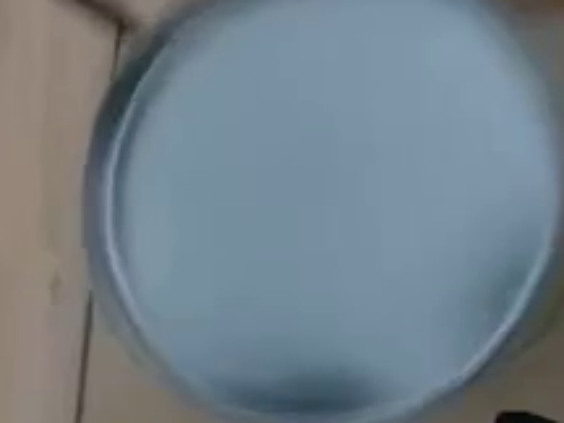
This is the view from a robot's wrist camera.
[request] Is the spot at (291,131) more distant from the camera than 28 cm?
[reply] No
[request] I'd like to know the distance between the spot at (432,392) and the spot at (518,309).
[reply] It's about 1.4 cm.
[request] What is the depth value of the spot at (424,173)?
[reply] About 10.9 cm.
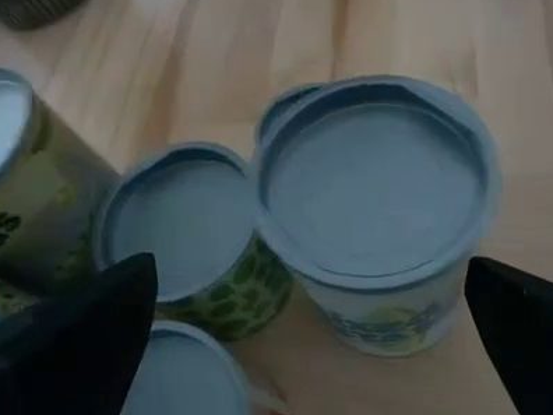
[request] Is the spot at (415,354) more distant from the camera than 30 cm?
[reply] No
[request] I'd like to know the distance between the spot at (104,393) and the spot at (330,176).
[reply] It's about 8.1 cm.
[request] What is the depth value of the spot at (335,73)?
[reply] About 31.9 cm.
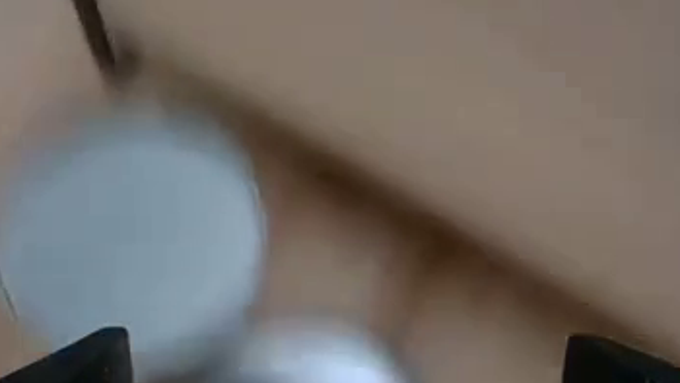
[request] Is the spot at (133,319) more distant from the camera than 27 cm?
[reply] No
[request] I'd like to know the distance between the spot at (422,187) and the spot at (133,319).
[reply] It's about 12.0 cm.
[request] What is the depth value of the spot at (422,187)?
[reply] About 22.9 cm.
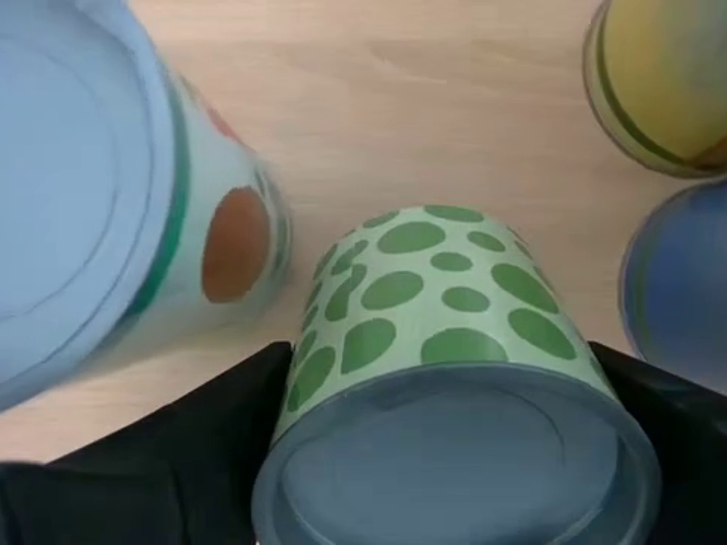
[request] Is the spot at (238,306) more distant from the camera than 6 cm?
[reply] Yes
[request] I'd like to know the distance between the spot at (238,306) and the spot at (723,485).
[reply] It's about 9.2 cm.
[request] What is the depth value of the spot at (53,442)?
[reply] About 14.5 cm.
